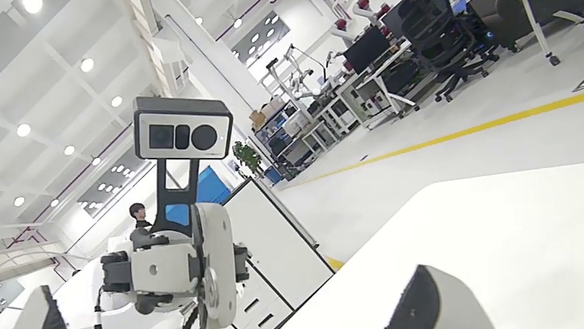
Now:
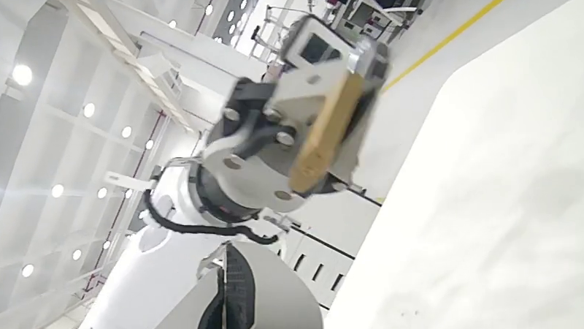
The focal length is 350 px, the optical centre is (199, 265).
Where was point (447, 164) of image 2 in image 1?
[401, 262]
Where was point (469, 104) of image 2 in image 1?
[438, 217]
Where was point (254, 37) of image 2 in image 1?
[269, 67]
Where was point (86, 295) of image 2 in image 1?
[14, 246]
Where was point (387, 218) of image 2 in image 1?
[333, 288]
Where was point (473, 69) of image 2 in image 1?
[451, 187]
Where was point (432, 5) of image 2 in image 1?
[429, 107]
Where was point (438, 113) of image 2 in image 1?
[408, 212]
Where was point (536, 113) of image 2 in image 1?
[493, 251]
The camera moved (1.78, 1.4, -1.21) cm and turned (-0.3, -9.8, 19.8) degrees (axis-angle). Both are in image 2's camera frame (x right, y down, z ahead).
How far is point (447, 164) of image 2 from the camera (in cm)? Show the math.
Match in image 1: (401, 262)
Lens distortion: too large to triangulate
Depth by eye ≈ 40.8 cm
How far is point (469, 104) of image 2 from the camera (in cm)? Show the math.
Match in image 1: (438, 217)
Lens distortion: too large to triangulate
Depth by eye ≈ 40.9 cm
